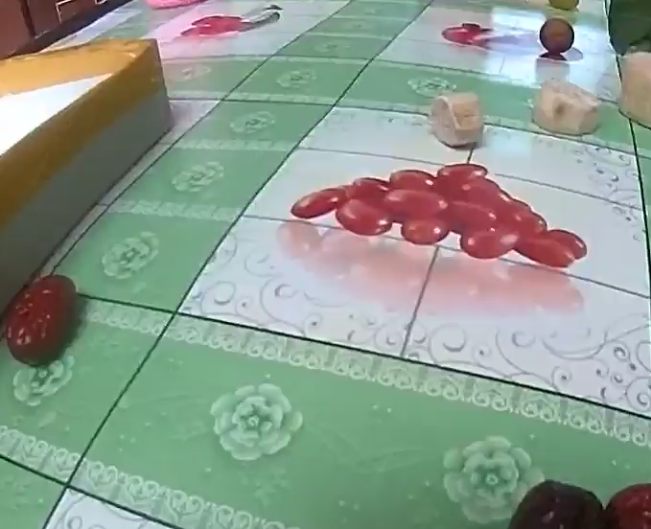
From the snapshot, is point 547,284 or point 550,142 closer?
point 547,284

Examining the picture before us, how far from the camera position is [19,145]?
166 millimetres

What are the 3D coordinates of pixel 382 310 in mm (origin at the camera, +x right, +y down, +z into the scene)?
(16, 12, 162)

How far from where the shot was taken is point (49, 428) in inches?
5.48

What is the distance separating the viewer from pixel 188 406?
0.141 meters

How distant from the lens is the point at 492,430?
12.9cm

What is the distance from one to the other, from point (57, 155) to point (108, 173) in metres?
0.035

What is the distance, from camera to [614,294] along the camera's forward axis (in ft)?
0.530

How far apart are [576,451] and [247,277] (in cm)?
10.5

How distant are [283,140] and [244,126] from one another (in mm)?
26

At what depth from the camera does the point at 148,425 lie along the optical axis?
13.8 centimetres

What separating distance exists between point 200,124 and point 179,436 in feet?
0.560

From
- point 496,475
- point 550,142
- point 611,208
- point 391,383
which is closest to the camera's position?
point 496,475

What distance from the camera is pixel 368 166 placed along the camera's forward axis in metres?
0.221

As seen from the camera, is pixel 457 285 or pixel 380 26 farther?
pixel 380 26

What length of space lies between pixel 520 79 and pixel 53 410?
0.873 ft

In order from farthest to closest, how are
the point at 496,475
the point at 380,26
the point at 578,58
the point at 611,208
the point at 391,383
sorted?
1. the point at 380,26
2. the point at 578,58
3. the point at 611,208
4. the point at 391,383
5. the point at 496,475

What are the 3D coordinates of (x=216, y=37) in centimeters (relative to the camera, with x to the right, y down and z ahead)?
(-7.5, -15.7, 37.6)

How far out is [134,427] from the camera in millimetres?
137

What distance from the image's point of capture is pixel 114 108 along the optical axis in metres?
0.212

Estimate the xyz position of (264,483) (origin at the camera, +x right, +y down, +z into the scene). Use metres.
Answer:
(-0.014, 0.048, 0.123)

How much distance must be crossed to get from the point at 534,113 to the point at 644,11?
152 mm
